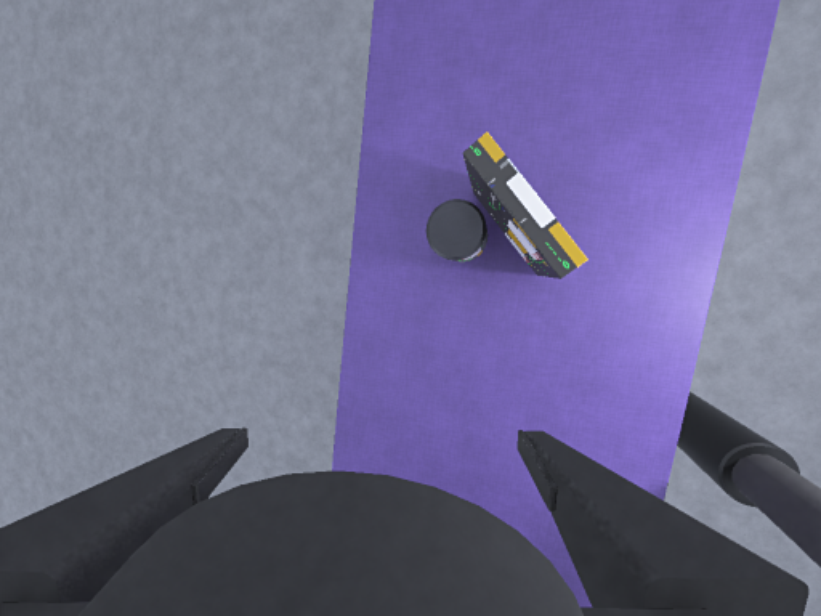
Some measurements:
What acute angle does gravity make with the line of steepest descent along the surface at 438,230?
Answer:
Around 89°.
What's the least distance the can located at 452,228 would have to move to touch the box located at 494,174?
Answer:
Around 1.3 centimeters.
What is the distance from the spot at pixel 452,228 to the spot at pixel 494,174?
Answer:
Around 10.4 centimeters.
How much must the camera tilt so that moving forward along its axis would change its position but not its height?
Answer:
Around 75°.
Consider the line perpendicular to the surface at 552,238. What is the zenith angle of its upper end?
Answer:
Around 0°.
